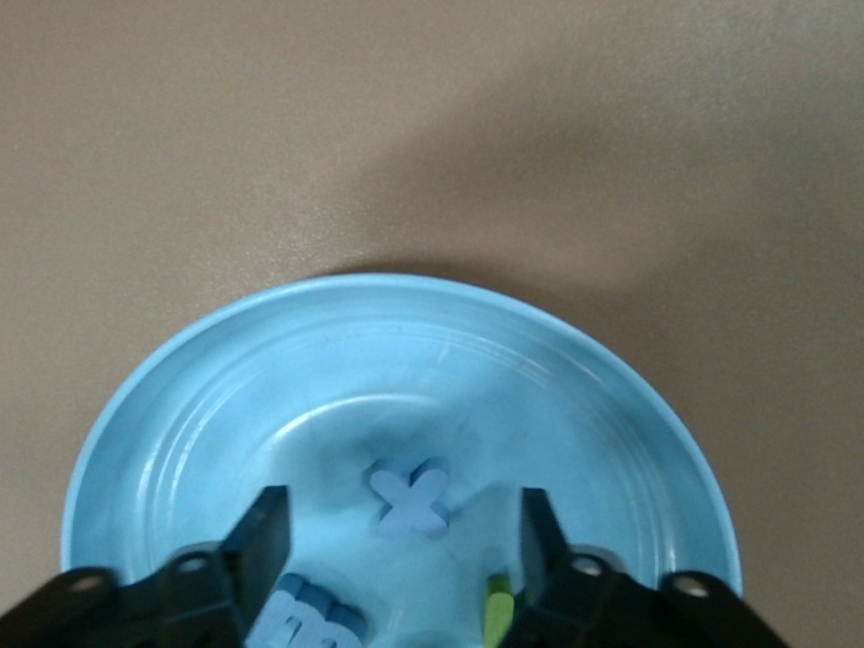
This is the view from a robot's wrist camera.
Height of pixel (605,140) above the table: 0 cm
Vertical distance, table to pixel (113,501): 2 cm
